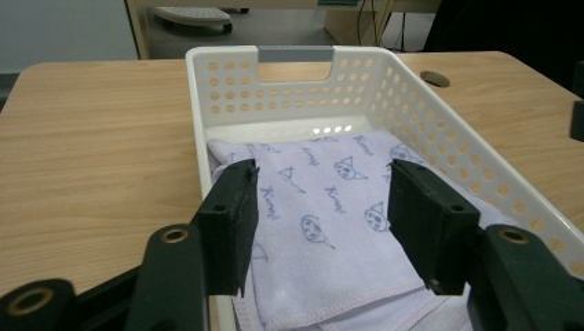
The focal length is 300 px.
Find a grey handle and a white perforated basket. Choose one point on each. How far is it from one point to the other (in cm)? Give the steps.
Grey handle: pixel (273, 53), depth ≈ 28.5 cm
White perforated basket: pixel (372, 97), depth ≈ 34.6 cm
Difference across the image ≈ 11.4 cm
Depth difference = 34.6 − 28.5 = 6.1 cm
Total distance = √(difference across the image² + depth difference²) = √(11.4² + 6.1²) = 12.9 cm
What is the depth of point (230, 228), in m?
0.073
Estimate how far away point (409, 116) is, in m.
0.294
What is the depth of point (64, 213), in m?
0.225
